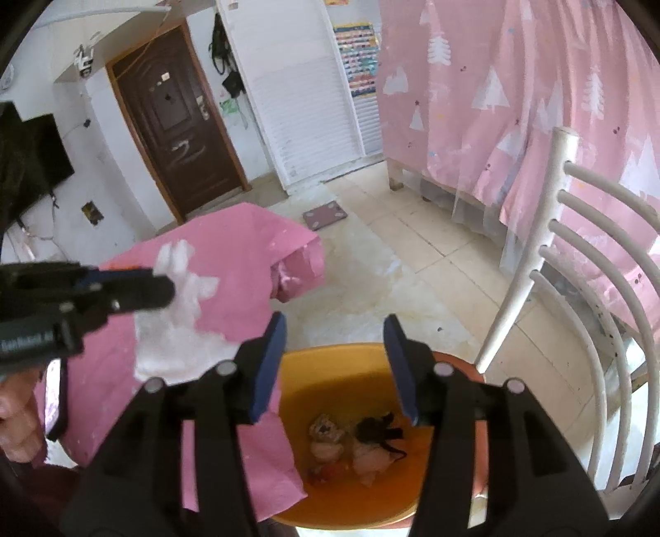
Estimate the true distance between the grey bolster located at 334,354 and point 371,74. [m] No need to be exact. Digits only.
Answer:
no grey bolster in this image
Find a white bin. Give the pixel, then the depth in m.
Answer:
no white bin in this image
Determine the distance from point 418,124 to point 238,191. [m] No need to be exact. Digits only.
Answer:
1.9
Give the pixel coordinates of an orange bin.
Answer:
341,371
